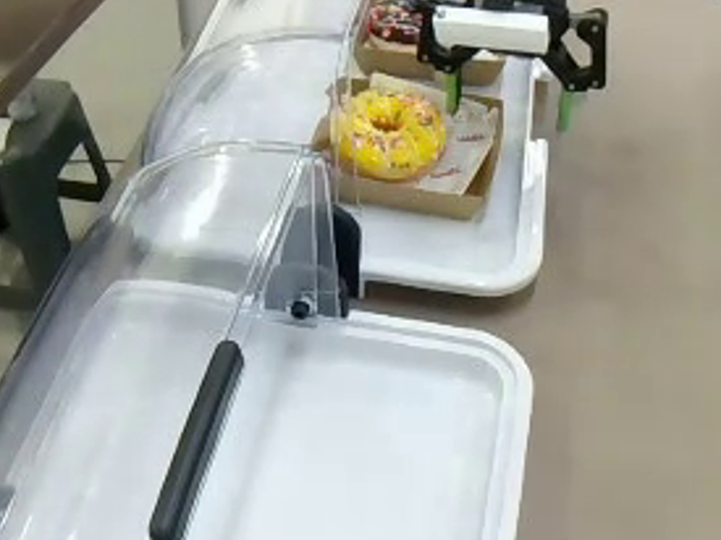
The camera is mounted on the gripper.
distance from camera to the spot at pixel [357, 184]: 74 cm.
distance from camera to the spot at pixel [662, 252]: 72 cm.
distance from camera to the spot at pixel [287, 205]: 51 cm.
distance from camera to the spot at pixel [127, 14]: 260 cm.
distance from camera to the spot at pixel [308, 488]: 56 cm.
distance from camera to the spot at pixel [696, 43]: 95 cm.
